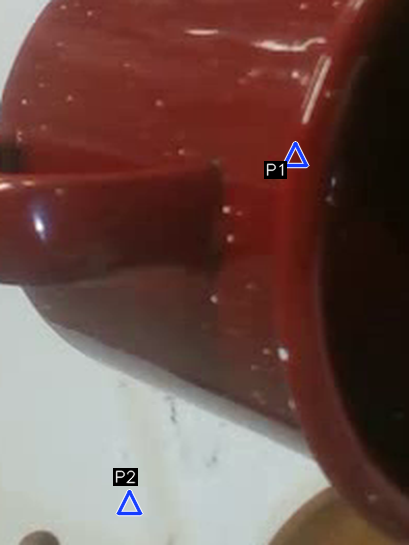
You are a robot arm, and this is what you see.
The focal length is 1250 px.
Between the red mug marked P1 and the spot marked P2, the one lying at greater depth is the spot marked P2.
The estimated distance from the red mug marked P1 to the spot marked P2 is 14.5 in.
